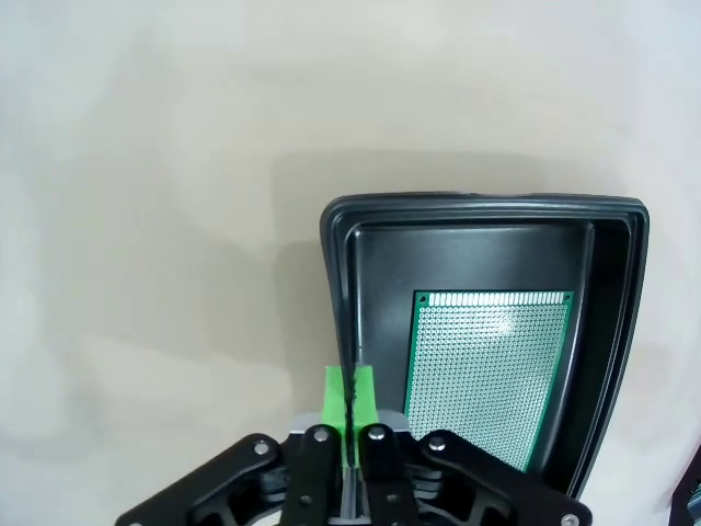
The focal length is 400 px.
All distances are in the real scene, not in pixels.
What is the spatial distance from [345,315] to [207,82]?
0.103m

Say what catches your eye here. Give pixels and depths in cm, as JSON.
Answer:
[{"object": "BCB", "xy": [486, 374], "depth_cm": 17.6}]

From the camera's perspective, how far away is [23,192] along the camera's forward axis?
136mm

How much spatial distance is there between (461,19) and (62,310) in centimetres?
22.0

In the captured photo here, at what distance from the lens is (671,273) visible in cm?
17.7

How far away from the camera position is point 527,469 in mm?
196

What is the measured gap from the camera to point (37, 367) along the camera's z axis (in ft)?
0.517

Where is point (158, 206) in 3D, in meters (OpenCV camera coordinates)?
(-0.078, -0.025, 0.145)

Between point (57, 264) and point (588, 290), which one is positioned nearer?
point (57, 264)

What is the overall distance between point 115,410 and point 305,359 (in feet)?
0.344

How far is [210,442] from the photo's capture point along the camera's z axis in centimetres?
17.5

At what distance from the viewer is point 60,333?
15.4 centimetres

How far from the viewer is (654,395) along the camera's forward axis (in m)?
0.200

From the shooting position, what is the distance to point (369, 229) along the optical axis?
0.497 feet

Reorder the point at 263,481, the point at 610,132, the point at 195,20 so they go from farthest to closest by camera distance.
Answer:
1. the point at 610,132
2. the point at 195,20
3. the point at 263,481

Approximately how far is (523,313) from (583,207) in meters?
0.061

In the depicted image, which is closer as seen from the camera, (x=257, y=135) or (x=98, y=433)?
(x=257, y=135)

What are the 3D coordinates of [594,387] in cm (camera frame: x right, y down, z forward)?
(12.0, 5.9, 16.4)
